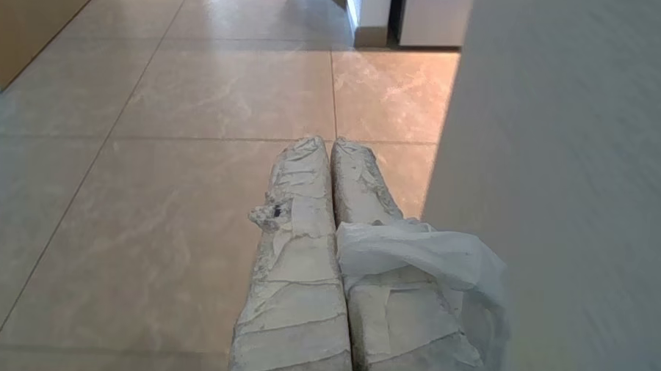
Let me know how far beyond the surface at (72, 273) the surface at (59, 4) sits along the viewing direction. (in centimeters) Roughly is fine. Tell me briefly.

That's about 81 centimeters.

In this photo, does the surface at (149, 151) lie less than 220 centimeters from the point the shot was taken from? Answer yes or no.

Yes

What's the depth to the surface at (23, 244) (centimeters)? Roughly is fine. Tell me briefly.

About 95 centimeters from the camera.

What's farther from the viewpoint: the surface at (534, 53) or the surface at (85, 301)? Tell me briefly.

That's the surface at (85, 301).

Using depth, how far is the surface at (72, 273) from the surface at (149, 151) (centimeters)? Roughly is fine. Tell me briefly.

Best guess: 41 centimeters.

